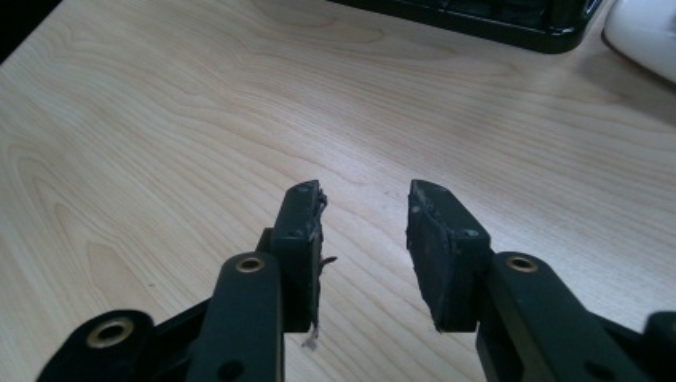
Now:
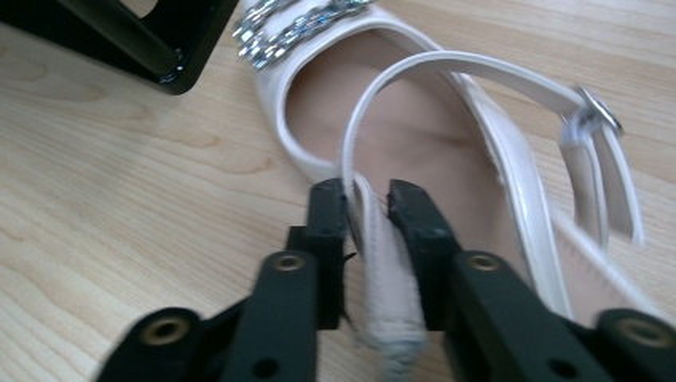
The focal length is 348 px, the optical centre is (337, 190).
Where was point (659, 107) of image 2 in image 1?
out of view
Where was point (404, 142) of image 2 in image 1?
out of view
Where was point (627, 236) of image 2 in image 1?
out of view
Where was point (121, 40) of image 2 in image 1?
out of view
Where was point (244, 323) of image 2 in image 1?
on the gripper
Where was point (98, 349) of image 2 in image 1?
hidden
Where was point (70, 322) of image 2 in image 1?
hidden
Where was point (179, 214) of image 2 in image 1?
[580, 171]
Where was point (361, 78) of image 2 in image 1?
out of view
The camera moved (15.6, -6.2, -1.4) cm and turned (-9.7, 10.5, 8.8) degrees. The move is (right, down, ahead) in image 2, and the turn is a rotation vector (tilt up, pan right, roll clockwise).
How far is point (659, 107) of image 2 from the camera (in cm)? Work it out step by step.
Same point in image 1: out of view, so can't triangulate
Depth by eye ≈ 14.5 cm
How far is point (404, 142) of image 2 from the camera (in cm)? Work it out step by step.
Same point in image 1: out of view, so can't triangulate
Depth by eye ≈ 16.0 cm
